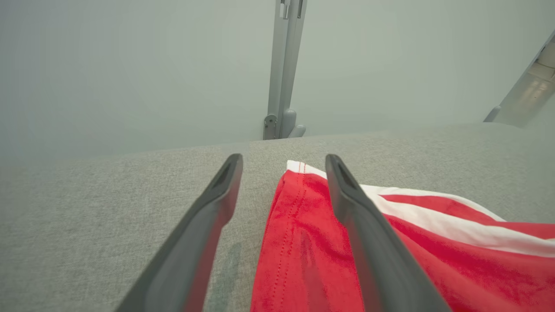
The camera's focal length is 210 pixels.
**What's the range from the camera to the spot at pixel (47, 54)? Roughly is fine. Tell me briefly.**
The camera is 35 centimeters from the spot at pixel (47, 54).

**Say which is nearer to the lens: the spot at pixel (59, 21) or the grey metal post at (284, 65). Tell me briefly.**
The spot at pixel (59, 21).

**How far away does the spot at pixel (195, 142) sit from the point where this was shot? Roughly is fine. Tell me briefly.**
56 centimeters.

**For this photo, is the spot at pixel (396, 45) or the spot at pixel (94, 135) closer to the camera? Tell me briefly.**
That's the spot at pixel (94, 135).

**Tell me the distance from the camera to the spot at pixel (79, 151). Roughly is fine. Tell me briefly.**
Depth: 48 centimeters.

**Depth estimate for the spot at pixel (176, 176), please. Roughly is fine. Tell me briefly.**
20 centimeters, roughly.

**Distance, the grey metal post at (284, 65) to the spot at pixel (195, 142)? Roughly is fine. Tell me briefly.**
They're about 30 centimeters apart.

